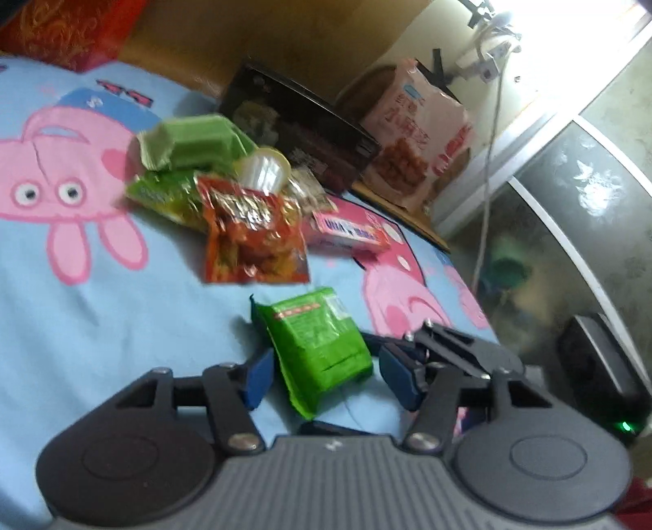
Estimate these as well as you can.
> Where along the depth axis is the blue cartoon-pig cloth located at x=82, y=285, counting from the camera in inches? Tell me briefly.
About 4.0 inches from the camera.
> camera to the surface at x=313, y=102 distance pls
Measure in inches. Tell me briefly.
Roughly 11.4 inches from the viewpoint.
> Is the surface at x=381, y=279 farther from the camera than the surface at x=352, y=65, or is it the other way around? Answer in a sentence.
That would be the surface at x=352, y=65.
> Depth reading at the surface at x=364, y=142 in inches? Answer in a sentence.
It's 13.4 inches away.
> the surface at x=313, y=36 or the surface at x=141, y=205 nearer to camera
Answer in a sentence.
That's the surface at x=141, y=205.
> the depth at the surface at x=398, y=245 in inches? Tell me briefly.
Looks like 16.5 inches.
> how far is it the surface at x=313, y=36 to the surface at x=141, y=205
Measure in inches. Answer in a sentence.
It comes to 15.0 inches.
